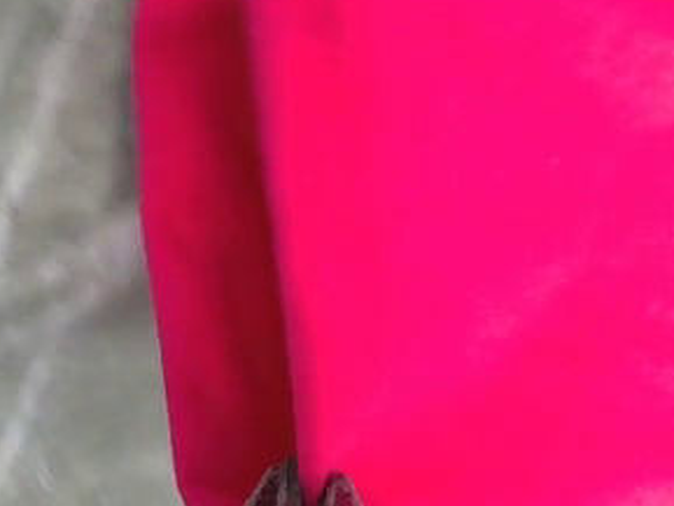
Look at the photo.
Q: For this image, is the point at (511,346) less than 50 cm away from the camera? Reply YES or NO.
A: YES
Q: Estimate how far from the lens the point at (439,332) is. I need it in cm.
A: Relative to the camera, the point at (439,332) sits at a depth of 22.5 cm.
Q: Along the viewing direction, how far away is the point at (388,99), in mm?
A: Looking through the camera, the point at (388,99) is about 217 mm away.
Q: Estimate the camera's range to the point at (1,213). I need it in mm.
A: From the viewpoint of this photo, the point at (1,213) is 192 mm away.
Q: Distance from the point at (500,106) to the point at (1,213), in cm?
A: The vector from the point at (1,213) to the point at (500,106) has a length of 12.0 cm.
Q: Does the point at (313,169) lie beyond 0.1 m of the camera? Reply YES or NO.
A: YES
